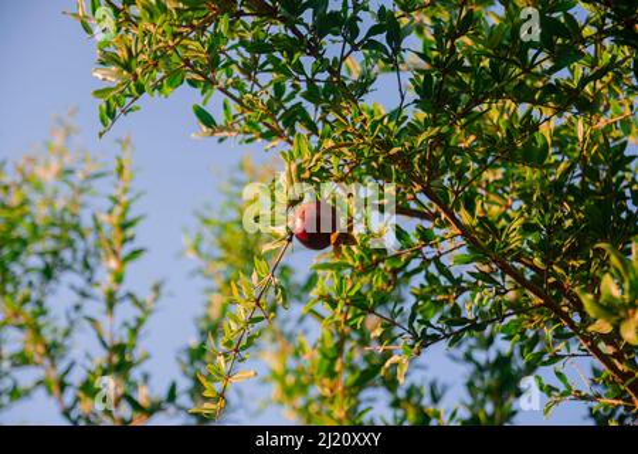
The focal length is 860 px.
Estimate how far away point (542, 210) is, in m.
1.33
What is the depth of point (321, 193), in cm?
125.3
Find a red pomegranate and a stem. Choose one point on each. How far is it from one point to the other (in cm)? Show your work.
Red pomegranate: at (314, 224), depth ~ 127.9 cm
Stem: at (247, 325), depth ~ 126.1 cm
Offset in the image plane ~ 17.6 cm
Depth offset = 127.9 - 126.1 = 1.8 cm
Total distance = sqrt(offset in the image plane**2 + depth offset**2) = sqrt(17.6**2 + 1.8**2) = 17.7 cm
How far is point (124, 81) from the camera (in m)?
1.22
